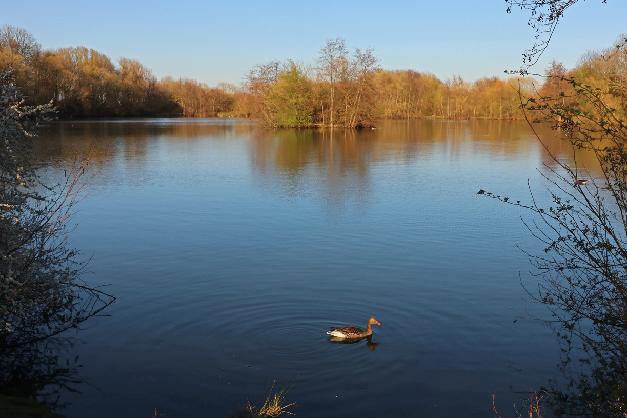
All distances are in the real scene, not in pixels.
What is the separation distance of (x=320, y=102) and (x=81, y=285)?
62.2m

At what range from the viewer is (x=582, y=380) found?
272 inches

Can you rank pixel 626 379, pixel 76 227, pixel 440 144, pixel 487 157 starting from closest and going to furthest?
pixel 626 379
pixel 76 227
pixel 487 157
pixel 440 144

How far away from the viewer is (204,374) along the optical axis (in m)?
8.12

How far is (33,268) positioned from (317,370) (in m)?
4.49

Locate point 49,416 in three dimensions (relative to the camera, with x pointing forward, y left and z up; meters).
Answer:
(6.80, 3.04, -2.40)

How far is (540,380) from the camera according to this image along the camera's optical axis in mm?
7801

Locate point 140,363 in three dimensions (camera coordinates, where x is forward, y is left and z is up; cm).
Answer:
(858, 254, -227)

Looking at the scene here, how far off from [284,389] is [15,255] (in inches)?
189

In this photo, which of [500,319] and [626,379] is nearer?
[626,379]

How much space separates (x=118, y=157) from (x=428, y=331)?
30.6m

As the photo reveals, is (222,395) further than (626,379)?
Yes

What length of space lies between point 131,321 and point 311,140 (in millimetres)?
44468

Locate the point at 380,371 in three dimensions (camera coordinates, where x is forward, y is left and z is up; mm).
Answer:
(8241, -973, -2345)

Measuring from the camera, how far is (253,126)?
80587mm

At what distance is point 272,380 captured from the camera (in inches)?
310

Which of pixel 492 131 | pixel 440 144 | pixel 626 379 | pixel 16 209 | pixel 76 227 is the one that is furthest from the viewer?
pixel 492 131

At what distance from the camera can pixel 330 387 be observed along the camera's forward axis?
774 centimetres

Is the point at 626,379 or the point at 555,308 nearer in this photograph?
the point at 626,379

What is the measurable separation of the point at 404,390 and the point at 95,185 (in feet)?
67.7

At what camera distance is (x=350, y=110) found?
71.8m

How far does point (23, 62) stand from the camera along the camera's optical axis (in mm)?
69061

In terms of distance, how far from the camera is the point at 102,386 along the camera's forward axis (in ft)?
26.0
